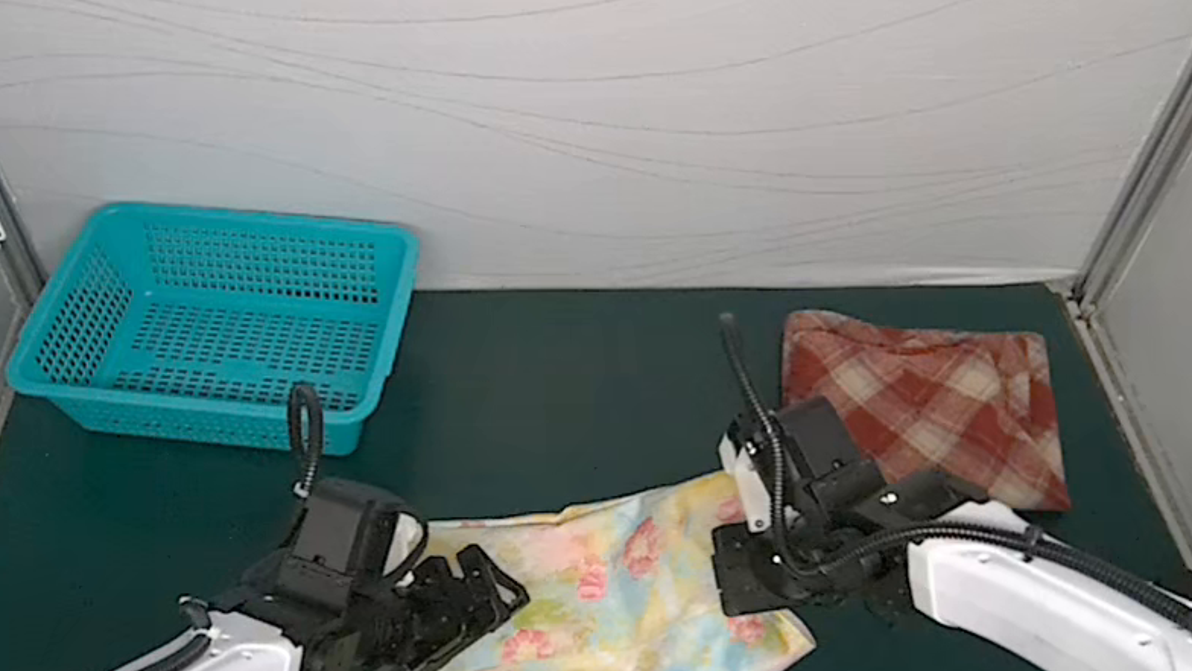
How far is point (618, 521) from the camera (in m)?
0.992
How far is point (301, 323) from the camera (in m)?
1.206
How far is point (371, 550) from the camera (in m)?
0.742
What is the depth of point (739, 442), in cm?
73.6
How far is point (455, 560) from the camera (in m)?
0.841
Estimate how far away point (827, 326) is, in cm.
117.4
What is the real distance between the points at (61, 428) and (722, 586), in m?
0.674
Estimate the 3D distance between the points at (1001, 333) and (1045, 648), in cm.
67.2
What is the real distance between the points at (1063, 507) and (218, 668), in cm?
81.3
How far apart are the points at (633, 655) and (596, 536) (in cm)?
11.4
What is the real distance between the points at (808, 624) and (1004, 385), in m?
0.399
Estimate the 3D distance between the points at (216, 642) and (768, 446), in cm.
35.7
